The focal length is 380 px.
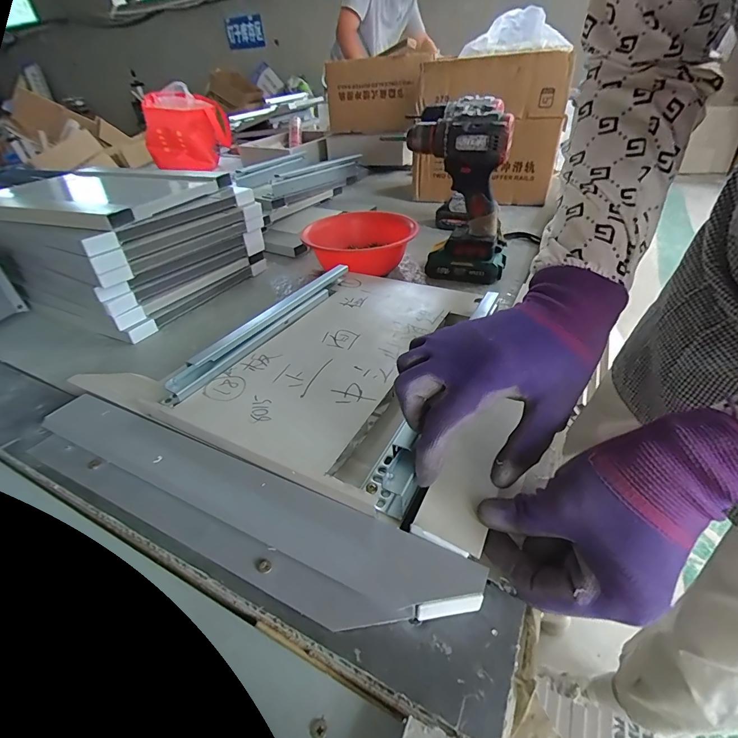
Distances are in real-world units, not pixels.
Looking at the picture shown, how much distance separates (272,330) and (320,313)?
2.95 inches

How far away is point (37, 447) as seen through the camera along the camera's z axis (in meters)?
0.351

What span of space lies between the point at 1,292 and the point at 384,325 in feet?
1.667

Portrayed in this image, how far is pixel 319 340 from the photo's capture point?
432 millimetres

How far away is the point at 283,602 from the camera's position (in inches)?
9.55

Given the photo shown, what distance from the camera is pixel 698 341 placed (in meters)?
0.404

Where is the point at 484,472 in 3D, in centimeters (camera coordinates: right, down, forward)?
(8.2, 7.3, 27.3)

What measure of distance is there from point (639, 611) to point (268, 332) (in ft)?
1.251

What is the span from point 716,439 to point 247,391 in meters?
0.329

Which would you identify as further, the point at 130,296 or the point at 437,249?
the point at 437,249

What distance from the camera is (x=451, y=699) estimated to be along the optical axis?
204 millimetres

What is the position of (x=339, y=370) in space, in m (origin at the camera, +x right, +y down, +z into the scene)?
(-0.029, 0.002, 0.382)

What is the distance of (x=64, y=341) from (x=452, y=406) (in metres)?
0.516

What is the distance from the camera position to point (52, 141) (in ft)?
3.769

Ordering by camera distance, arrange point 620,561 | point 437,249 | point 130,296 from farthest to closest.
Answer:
point 437,249
point 130,296
point 620,561

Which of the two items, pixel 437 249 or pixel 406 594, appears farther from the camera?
pixel 437 249

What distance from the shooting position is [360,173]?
3.817 feet

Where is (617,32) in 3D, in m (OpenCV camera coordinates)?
(0.176, -0.239, 0.273)

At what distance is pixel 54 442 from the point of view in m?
0.351

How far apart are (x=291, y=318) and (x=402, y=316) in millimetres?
134

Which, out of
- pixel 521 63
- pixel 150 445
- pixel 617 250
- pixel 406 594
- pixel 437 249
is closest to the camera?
pixel 406 594

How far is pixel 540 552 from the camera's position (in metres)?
0.235
